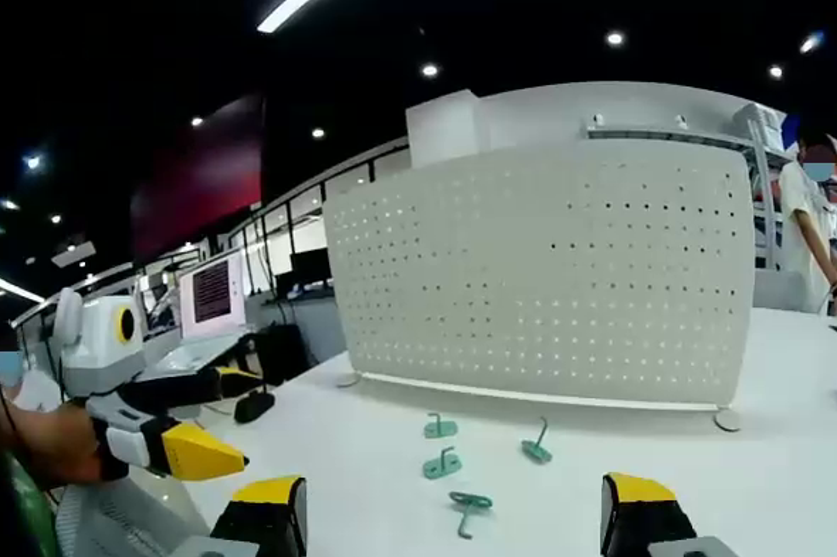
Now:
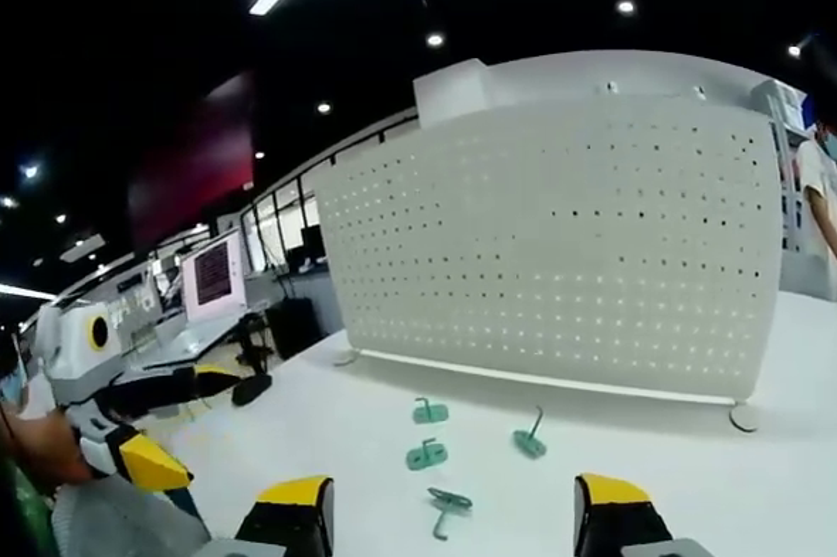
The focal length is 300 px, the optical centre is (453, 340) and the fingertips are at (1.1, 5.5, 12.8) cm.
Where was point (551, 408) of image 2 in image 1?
[552, 420]
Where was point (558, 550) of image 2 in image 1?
[573, 552]
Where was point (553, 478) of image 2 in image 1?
[561, 481]
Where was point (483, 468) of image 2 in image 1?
[496, 474]
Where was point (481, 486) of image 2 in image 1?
[497, 490]
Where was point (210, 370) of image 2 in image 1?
[234, 372]
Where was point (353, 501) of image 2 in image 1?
[369, 508]
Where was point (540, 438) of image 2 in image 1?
[545, 446]
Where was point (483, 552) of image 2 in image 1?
[505, 548]
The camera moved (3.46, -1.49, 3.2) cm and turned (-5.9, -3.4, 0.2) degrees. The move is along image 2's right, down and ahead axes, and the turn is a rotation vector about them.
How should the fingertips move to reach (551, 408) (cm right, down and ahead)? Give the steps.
Match in image 1: (552, 420)
Lens distortion: small
With the camera's turn undone = (552, 420) rotated by (5.9, 3.4, -0.2) degrees = (570, 389)
Disparity in x = 570 − 551 = 19 px
Pixels from centre = 570 − 453 = 117 px
Depth = (focal length × move right − pixels from centre × move ahead) ÷ disparity = (300 × 3.46 − 117 × 3.2) ÷ 19 = (1038 − 374.4) ÷ 19 = 663.6 ÷ 19 = 34.9 cm
Right of the camera ≈ 12.0 cm
Down from the camera ≈ 8.4 cm
From the fingertips = (right, down, depth) − fingertips = (12.0, 8.4, 34.9) − (1.1, 5.5, 12.8) = (10.9, 2.9, 22.1) cm
Would closing now pinch that exact spot? no
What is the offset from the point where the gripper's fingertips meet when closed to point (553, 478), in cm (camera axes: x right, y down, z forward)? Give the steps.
Match in image 1: (561, 481)
Lens distortion: too large to triangulate
Estimated depth ≈ 25.9 cm
Right of the camera ≈ 9.8 cm
Down from the camera ≈ 13.4 cm
From the fingertips = (right, down, depth) − fingertips = (9.8, 13.4, 25.9) − (1.1, 5.5, 12.8) = (8.7, 7.9, 13.1) cm
Would closing now pinch that exact spot? no
